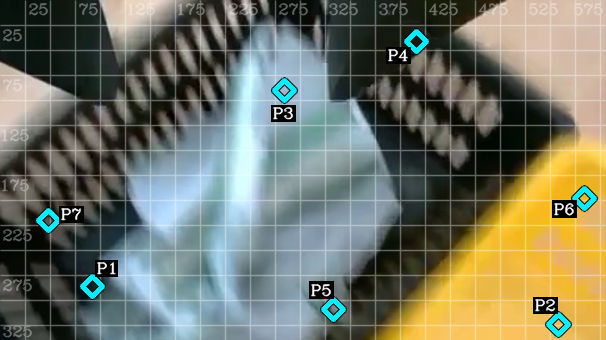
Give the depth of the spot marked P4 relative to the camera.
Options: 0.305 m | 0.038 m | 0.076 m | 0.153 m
0.076 m
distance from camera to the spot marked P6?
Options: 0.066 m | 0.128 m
0.128 m
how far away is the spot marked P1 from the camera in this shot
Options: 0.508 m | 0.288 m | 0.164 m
0.164 m
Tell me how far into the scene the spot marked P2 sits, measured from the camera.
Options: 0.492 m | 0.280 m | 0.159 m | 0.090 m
0.159 m
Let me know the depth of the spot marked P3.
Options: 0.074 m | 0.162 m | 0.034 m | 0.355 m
0.162 m
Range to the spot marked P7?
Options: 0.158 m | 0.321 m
0.158 m
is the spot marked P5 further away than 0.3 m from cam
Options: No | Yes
No
